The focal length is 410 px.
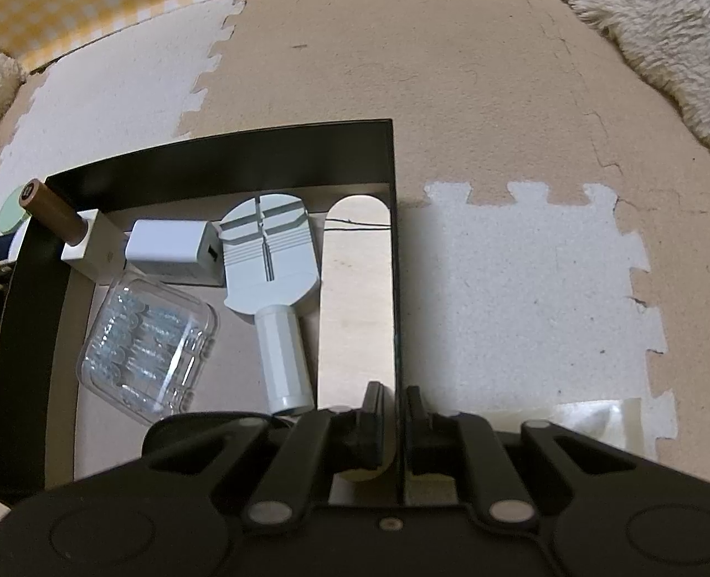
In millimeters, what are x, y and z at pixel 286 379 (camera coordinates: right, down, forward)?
(-29, 38, 169)

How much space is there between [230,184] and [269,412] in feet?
0.38

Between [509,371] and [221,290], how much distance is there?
15.3 cm

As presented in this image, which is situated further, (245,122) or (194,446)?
(245,122)

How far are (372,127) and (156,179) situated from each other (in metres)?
0.12

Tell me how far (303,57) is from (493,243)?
210 millimetres

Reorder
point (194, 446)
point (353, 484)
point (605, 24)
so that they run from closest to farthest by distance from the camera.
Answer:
point (194, 446)
point (353, 484)
point (605, 24)

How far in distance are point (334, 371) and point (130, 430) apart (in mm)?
123

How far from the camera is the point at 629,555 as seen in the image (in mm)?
38

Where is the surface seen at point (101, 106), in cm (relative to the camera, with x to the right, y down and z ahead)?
(-24.6, -17.1, 31.1)

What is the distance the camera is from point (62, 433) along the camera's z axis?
0.609 ft

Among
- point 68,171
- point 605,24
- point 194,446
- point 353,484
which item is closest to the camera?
point 194,446

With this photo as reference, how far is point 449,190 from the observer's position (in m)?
0.22

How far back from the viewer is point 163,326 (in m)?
0.20

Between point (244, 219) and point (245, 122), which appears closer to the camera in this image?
point (244, 219)

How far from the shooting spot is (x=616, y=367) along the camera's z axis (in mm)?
175

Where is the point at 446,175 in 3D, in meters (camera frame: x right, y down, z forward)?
(0.051, -0.065, 0.227)

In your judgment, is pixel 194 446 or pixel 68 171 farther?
pixel 68 171

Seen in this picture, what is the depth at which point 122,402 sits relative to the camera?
18.5 centimetres

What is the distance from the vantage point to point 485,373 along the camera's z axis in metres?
0.18

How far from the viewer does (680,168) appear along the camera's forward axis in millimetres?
211

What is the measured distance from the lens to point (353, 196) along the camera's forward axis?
0.683 ft

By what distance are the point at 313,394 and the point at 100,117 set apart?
32.2 centimetres
